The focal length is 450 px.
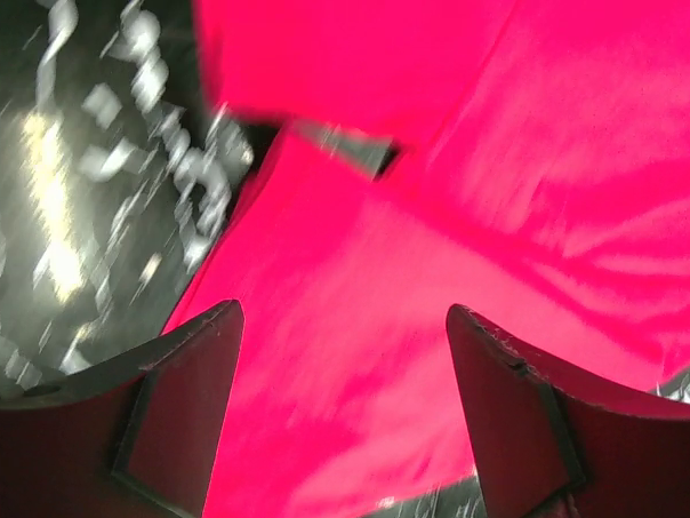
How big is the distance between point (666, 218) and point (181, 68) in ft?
1.01

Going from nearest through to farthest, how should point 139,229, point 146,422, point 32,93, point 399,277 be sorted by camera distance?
point 146,422 < point 32,93 < point 139,229 < point 399,277

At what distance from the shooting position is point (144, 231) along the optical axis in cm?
18.8

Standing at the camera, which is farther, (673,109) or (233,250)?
(673,109)

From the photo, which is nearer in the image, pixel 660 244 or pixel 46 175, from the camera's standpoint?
pixel 46 175

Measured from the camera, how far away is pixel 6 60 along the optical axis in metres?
0.15

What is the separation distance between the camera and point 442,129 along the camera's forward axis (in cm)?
20.9

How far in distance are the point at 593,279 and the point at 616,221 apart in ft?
0.13

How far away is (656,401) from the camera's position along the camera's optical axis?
0.07m

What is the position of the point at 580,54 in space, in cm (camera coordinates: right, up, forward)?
(11.9, 10.3, 22.2)

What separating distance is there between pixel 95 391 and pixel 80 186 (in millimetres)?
127

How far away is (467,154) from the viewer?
0.725ft

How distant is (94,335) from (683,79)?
341 mm

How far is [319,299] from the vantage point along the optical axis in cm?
22.6

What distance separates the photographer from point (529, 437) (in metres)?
0.09

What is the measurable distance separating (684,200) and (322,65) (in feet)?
0.86

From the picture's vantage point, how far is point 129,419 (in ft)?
0.25

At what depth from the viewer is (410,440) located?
284 mm

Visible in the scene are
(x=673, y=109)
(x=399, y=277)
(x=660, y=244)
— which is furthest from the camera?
(x=660, y=244)

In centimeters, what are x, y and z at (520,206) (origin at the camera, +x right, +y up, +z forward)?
(9.8, 3.0, 24.8)

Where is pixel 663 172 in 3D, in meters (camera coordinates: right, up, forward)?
(0.198, 0.054, 0.273)

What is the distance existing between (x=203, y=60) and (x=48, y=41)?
2.02 inches

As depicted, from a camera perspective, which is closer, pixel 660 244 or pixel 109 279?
pixel 109 279
